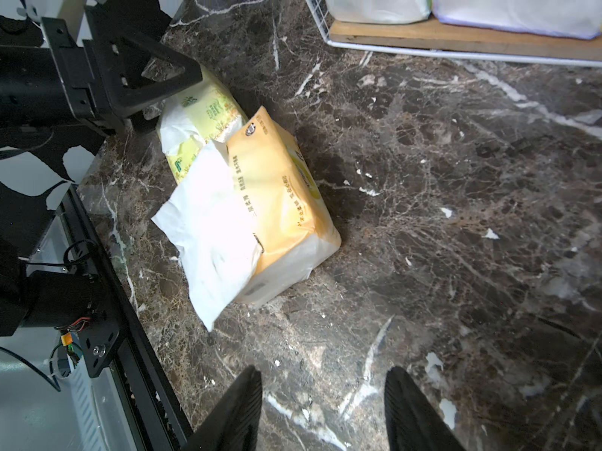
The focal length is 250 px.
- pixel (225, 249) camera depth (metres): 0.181
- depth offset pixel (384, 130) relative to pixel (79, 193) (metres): -0.316
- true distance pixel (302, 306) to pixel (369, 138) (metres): 0.142
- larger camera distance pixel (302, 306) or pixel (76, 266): pixel (76, 266)
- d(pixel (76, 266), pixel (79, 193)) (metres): 0.189
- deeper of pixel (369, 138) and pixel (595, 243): pixel (369, 138)
